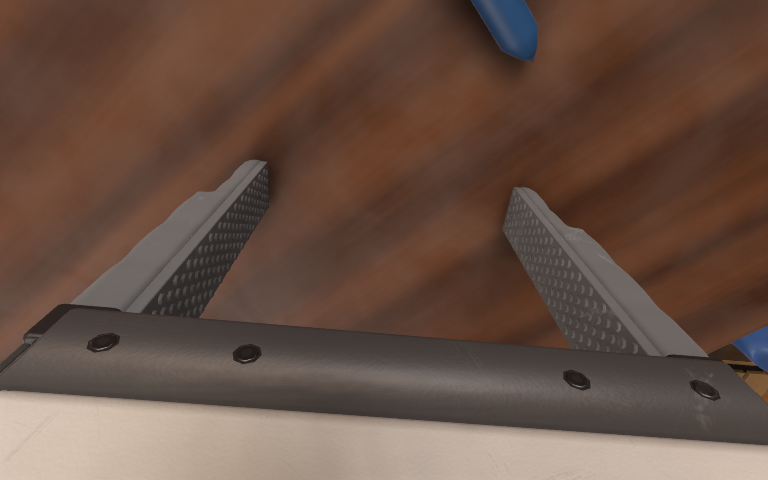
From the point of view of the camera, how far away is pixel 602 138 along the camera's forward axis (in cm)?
19.4

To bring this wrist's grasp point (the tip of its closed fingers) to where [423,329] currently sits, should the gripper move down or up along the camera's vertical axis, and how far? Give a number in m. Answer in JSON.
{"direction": "down", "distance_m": 0.075}

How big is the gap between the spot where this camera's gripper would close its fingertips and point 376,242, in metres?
0.03

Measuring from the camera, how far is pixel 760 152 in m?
0.20

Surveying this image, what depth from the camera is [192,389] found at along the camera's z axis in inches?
2.50

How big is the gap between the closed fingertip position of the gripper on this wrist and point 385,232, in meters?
0.02

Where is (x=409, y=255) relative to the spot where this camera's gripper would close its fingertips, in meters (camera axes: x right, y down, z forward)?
(0.011, 0.030, 0.017)

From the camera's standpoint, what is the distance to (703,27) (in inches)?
6.81

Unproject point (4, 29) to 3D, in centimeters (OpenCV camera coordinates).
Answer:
(-15.8, -8.8, 17.2)

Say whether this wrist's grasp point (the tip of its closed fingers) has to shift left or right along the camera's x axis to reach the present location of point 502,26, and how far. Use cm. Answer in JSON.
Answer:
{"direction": "right", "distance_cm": 4.3}

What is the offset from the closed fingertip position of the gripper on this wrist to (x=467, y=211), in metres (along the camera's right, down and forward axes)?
(0.040, 0.007, 0.005)

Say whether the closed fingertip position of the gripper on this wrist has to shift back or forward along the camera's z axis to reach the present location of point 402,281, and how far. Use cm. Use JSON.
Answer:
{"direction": "forward", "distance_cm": 2.4}

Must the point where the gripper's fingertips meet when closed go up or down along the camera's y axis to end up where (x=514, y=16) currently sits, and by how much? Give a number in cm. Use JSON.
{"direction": "up", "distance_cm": 6.3}

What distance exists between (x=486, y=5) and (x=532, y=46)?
0.03m

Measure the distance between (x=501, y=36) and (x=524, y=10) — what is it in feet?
0.04

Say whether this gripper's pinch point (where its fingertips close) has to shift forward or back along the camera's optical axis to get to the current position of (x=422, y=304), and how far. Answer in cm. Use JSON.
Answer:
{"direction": "forward", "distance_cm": 3.2}

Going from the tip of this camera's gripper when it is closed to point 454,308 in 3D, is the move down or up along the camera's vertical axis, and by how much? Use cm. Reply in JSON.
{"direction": "down", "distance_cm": 6.1}

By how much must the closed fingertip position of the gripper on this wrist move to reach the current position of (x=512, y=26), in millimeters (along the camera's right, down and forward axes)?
(46, -60, -48)

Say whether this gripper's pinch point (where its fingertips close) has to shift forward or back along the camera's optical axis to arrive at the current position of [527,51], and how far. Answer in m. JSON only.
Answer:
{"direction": "back", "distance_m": 0.042}
